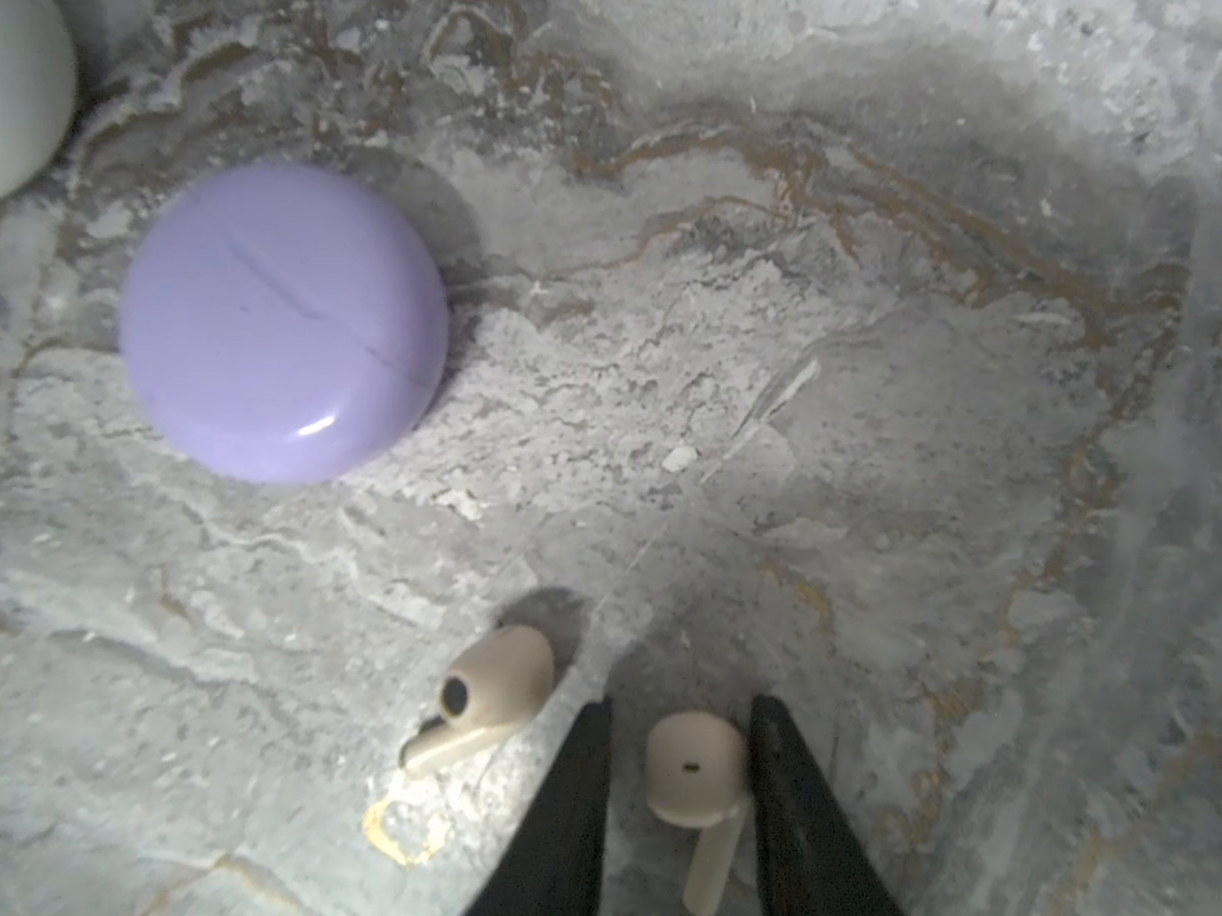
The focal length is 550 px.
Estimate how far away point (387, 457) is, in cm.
10.2
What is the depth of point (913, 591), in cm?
9.9
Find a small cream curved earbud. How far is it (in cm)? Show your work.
Location: (697, 756)
Edges: (659, 817), (746, 813)
Span in the image = √((746 - 659)² + (817 - 813)²) = 87 px
Real span ≈ 1.5 cm
Depth = focal length × real span / span in the image = 550 × 1.5 / 87 = 9.5 cm
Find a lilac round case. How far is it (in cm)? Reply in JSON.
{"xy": [282, 299], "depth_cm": 8.6}
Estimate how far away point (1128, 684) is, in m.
0.097
